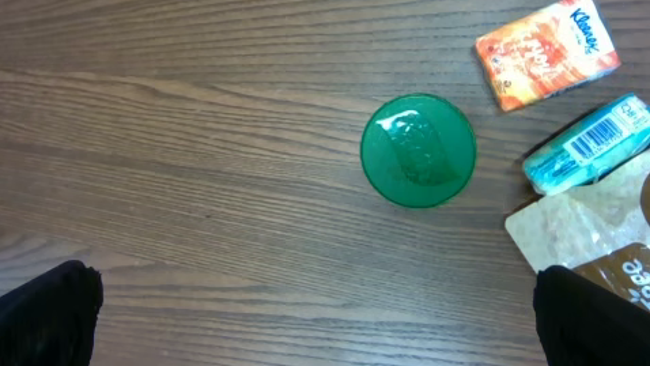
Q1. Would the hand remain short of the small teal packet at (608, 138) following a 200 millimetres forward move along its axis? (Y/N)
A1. N.

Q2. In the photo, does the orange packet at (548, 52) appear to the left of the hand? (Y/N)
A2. N.

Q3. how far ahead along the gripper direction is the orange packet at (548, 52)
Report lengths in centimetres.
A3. 20.3 centimetres.

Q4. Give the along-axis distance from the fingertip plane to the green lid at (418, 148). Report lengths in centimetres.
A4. 14.9 centimetres.

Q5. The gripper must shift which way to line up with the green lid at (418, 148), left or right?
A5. Right.

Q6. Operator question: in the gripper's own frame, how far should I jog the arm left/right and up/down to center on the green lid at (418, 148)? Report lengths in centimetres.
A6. 5.1 centimetres to the right; 4.4 centimetres down.

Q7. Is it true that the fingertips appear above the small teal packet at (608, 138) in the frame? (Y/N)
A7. N.

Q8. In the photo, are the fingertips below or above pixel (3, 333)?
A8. Above.

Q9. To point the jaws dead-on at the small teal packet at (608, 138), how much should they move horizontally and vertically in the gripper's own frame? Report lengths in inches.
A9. 6.4 inches to the right; 1.6 inches down.

